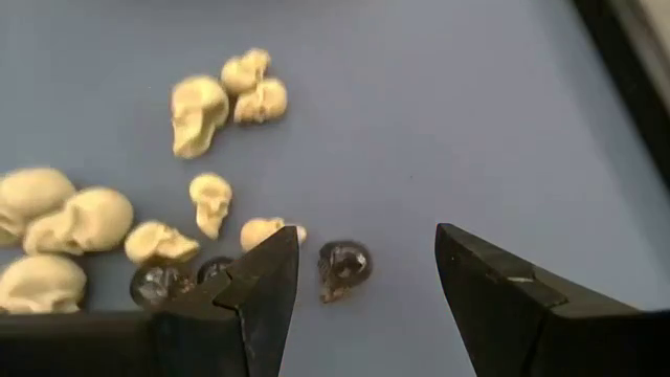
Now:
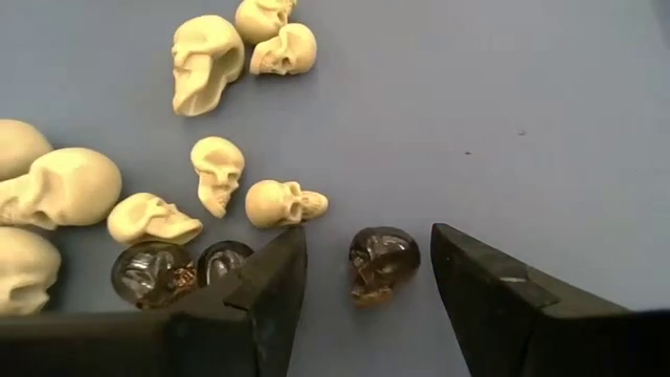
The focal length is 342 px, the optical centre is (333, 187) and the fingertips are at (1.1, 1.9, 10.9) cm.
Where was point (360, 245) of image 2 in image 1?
[325, 255]
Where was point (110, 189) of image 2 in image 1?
[126, 220]
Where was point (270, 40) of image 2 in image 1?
[250, 94]
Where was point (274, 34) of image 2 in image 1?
[253, 87]
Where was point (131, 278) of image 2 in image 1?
[147, 289]
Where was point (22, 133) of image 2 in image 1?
[55, 178]
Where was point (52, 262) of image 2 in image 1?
[80, 281]
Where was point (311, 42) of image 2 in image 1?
[282, 94]
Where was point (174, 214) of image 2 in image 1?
[177, 237]
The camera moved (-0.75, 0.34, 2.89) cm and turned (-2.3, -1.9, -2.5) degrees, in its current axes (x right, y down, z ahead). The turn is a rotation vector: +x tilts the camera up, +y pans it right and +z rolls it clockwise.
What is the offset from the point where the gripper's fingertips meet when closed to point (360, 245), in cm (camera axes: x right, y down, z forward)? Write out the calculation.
Match in image 1: (325, 255)
Lens distortion: small
With the camera's turn undone = (325, 255) rotated by (2.3, 1.9, 2.5) degrees = (334, 241)
Disparity in x = 334 − 360 = -26 px
Pixels from centre = 334 − 333 = 1 px
Depth = (focal length × move right − pixels from centre × move ahead) ÷ disparity = (342 × (-0.75) − 1 × 2.89) ÷ (-26) = (-256.5 − 2.89) ÷ (-26) = -259.39 ÷ (-26) = 10.0 cm
Right of the camera = (x − centre x) × depth ÷ focal length = (360 − 333) × 10.0 ÷ 342 = 0.8 cm
Down from the camera = (y − centre y) × depth ÷ focal length = (245 − 187) × 10.0 ÷ 342 = 1.7 cm
From the fingertips = (right, down, depth) − fingertips = (0.8, 1.7, 10.0) − (1.1, 1.9, 10.9) = (-0.3, -0.2, -0.9) cm
Would the fingertips close on that exact spot? yes
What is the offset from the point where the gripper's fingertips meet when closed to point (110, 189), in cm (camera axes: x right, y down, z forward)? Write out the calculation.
Match in image 1: (126, 220)
Lens distortion: small
With the camera's turn undone = (126, 220) rotated by (2.3, 1.9, 2.5) degrees = (141, 197)
Disparity in x = 141 − 110 = 31 px
Pixels from centre = 141 − 333 = -192 px
Depth = (focal length × move right − pixels from centre × move ahead) ÷ disparity = (342 × (-0.75) − (-192) × 2.89) ÷ 31 = (-256.5 − (-554.88)) ÷ 31 = 298.38 ÷ 31 = 9.6 cm
Right of the camera = (x − centre x) × depth ÷ focal length = (110 − 333) × 9.6 ÷ 342 = -6.3 cm
Down from the camera = (y − centre y) × depth ÷ focal length = (189 − 187) × 9.6 ÷ 342 = 0.1 cm
From the fingertips = (right, down, depth) − fingertips = (-6.3, 0.1, 9.6) − (1.1, 1.9, 10.9) = (-7.4, -1.8, -1.3) cm
Would the fingertips close on that exact spot? no
